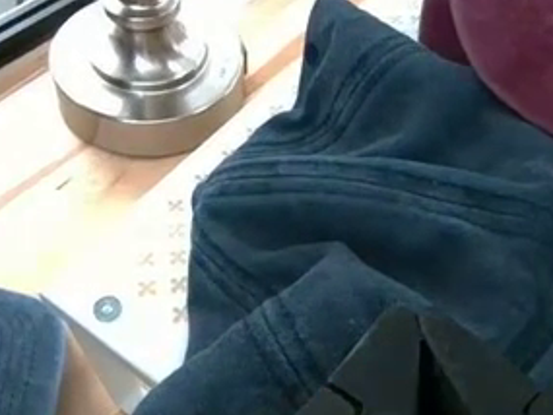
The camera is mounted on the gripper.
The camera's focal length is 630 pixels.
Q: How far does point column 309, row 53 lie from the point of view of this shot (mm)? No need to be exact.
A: About 243 millimeters from the camera.
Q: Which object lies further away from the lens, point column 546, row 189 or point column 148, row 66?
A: That's point column 148, row 66.
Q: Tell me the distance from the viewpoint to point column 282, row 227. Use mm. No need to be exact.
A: It's 205 millimeters away.
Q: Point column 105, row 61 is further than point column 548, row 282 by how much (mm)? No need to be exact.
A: The gap is 266 millimeters.
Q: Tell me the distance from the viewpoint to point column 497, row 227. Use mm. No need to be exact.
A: The camera is 172 millimeters from point column 497, row 227.
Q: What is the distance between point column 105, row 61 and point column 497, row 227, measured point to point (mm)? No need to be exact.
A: Estimated: 331 millimeters.
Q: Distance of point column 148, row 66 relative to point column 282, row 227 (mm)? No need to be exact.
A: Close to 257 millimeters.
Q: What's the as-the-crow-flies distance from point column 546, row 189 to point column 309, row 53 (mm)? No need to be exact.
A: The distance is about 106 millimeters.
